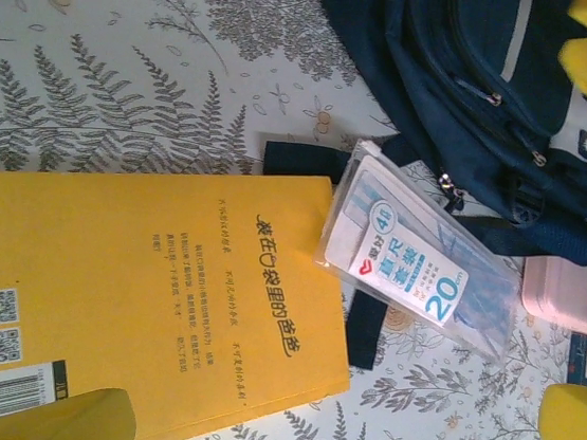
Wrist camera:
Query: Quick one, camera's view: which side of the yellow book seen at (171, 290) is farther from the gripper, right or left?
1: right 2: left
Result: 2: left
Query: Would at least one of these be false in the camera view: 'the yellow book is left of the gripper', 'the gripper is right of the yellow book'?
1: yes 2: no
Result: 2: no
